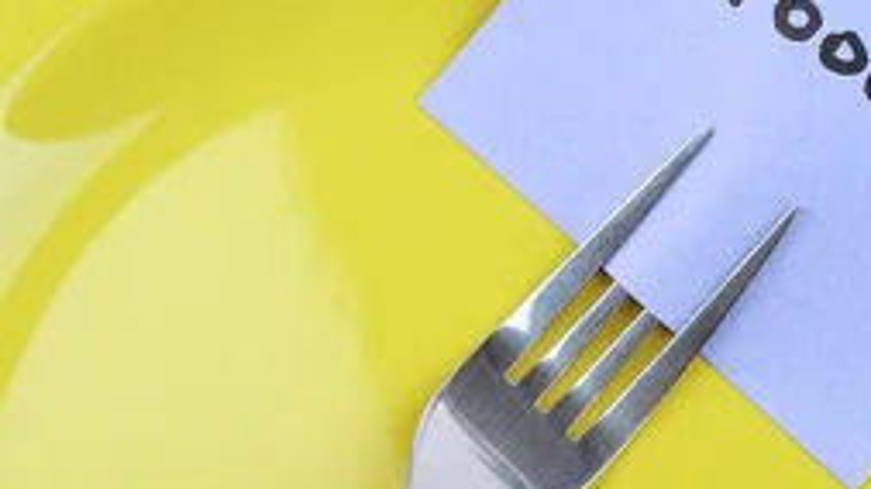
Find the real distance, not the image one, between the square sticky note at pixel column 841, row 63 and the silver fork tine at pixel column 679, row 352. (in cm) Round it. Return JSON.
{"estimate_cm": 4}
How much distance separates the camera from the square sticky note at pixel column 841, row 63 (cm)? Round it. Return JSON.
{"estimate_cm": 42}
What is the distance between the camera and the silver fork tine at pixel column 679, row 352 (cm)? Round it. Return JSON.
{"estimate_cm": 42}
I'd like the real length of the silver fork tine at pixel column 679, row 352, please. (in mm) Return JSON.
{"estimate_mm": 41}
